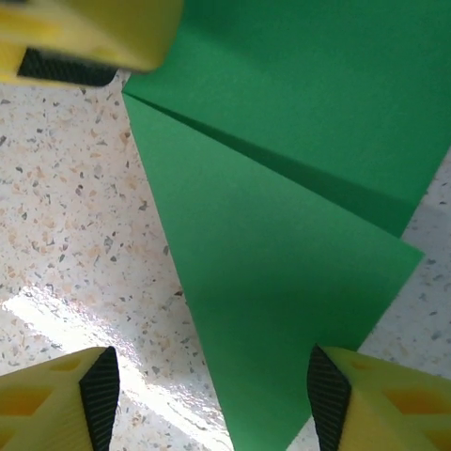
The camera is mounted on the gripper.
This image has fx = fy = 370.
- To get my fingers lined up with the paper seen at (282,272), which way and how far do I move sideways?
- Measured sideways from the fingers, the position of the paper seen at (282,272) is 0.8 inches right.
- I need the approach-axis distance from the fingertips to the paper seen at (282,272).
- Along the tool axis, the paper seen at (282,272) sits beyond the tool tip by 0.9 inches.
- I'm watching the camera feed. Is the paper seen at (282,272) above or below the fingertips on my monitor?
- In the camera image, the paper seen at (282,272) is above the fingertips.
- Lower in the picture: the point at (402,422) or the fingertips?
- The point at (402,422) is lower in the picture.
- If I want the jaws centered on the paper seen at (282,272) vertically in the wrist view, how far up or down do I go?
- From the hand camera's perspective, the paper seen at (282,272) is offset from the gripper centerline by 0.5 inches up.
